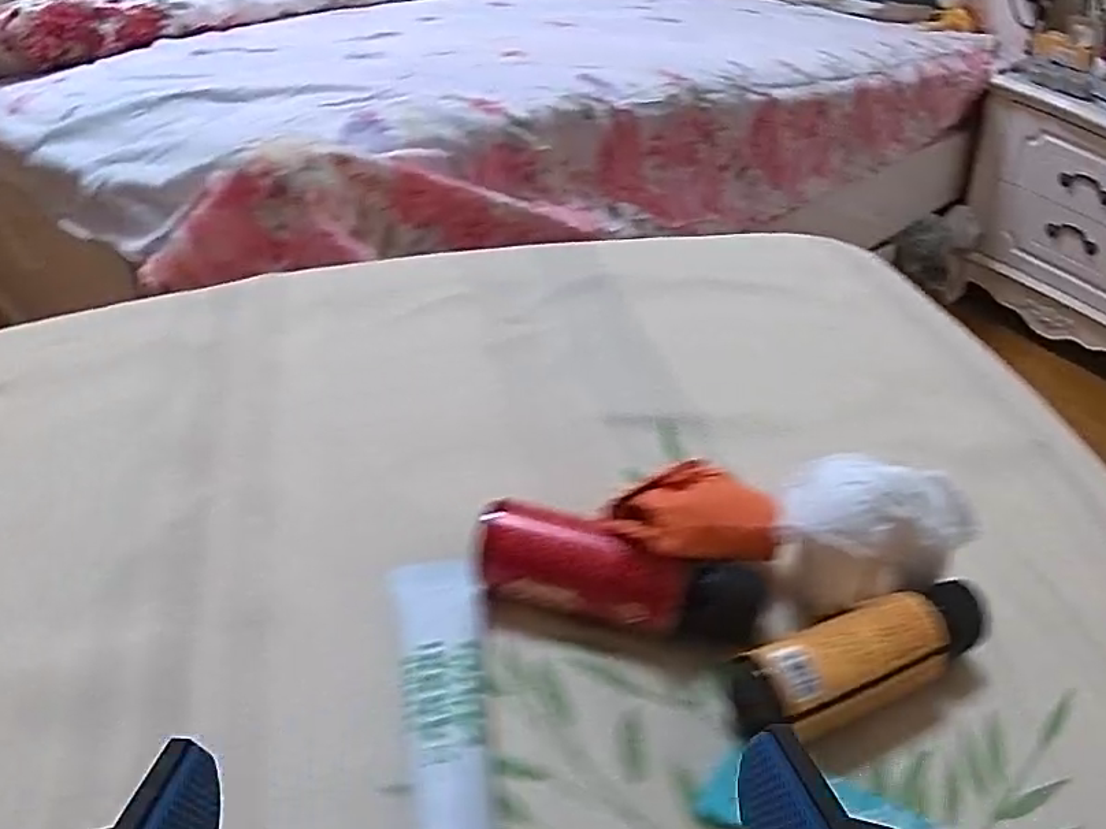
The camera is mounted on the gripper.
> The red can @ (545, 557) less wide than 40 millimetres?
Yes
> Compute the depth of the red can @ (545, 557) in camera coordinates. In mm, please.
Approx. 199 millimetres
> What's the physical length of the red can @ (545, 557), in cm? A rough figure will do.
Approx. 7 centimetres
